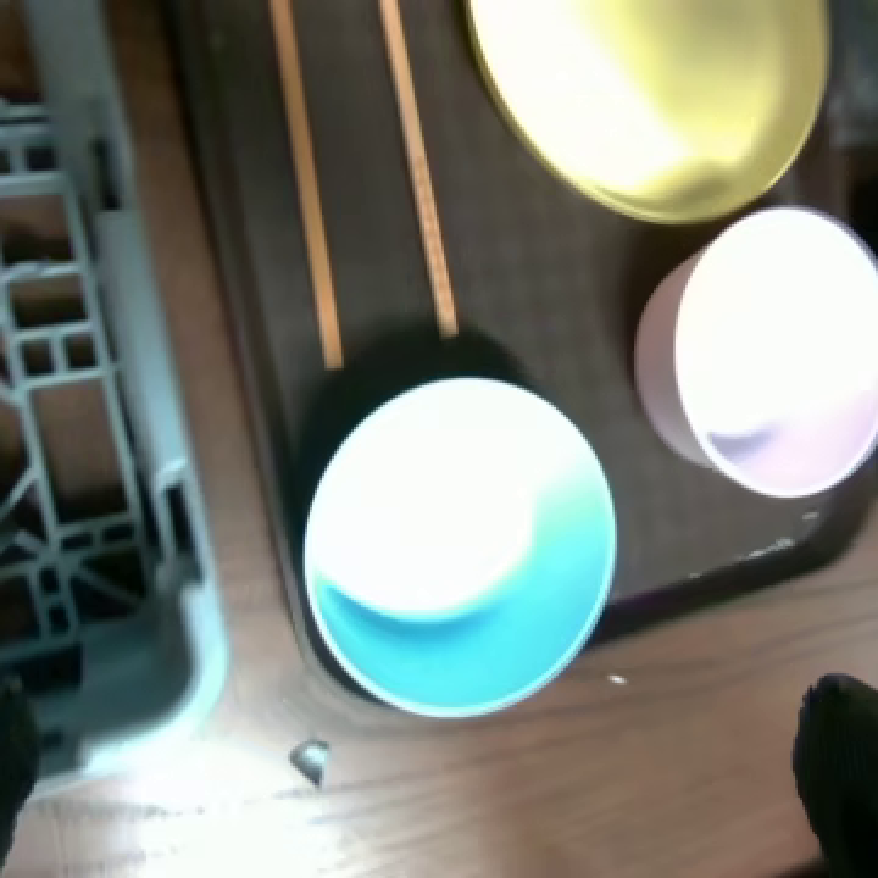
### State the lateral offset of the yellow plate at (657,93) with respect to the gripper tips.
Maybe 11.4 cm right.

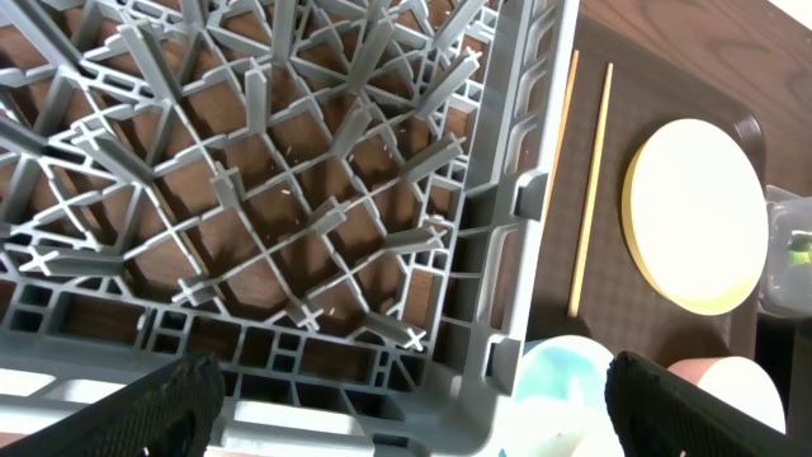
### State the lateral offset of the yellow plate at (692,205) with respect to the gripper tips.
Maybe 28.2 cm right.

